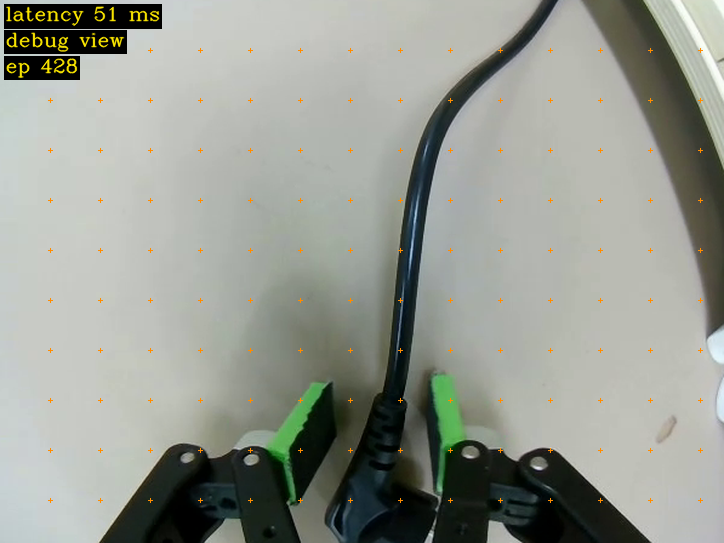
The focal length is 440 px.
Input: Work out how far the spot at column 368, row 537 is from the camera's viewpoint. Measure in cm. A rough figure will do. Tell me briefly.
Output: Looks like 13 centimetres.
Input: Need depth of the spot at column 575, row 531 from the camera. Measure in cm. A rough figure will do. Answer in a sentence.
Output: I'd estimate 8 centimetres.
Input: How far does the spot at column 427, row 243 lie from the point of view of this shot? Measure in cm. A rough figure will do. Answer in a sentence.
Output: I'd estimate 16 centimetres.
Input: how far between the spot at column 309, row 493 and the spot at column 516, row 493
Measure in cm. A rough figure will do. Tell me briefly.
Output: Estimated: 9 centimetres.
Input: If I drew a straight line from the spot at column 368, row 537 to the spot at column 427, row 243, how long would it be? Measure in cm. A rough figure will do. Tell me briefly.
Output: Close to 11 centimetres.
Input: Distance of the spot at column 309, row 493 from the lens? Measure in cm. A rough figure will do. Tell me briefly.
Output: Maybe 15 centimetres.
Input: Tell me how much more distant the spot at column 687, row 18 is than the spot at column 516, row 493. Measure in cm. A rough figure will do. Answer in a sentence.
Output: My estimate is 3 centimetres.
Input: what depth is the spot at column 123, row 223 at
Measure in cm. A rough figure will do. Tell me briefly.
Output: 15 centimetres, roughly.
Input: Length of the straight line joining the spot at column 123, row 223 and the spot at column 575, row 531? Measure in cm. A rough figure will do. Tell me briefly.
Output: Best guess: 17 centimetres.
